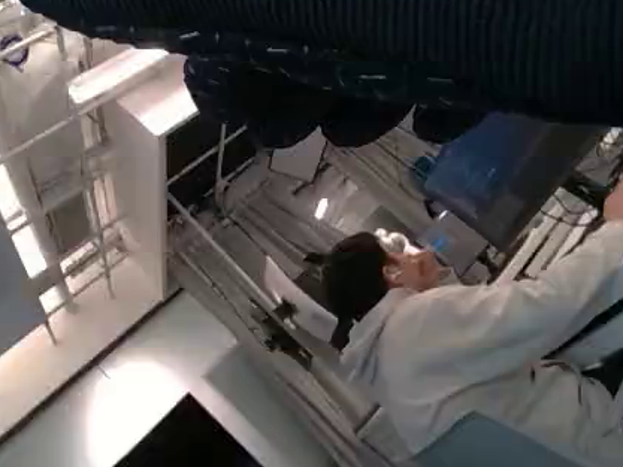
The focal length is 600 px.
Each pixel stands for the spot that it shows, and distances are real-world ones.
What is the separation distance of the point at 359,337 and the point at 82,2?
44.89 inches

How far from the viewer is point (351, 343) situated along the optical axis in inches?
47.28

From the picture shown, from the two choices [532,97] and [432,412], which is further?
[432,412]

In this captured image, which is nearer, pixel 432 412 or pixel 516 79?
pixel 516 79

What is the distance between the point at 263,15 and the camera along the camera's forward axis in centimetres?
6.8

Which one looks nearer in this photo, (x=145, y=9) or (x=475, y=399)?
(x=145, y=9)

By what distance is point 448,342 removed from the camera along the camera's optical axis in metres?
1.082

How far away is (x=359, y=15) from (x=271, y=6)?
0.010m

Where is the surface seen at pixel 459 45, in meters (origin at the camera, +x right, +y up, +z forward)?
(0.015, 0.020, 0.062)

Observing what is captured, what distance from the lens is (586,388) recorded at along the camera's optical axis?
115.5 cm

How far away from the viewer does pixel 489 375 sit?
1.081 m

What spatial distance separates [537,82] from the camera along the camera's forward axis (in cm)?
6.2

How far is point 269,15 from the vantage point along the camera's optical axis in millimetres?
68

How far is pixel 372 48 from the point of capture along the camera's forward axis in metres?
0.067

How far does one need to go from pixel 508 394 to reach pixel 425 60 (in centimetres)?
113.1

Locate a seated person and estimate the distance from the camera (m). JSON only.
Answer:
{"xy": [477, 340], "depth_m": 1.059}

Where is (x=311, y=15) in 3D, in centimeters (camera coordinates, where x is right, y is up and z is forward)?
(0.0, 2.5, 6.7)

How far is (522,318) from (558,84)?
1043 millimetres
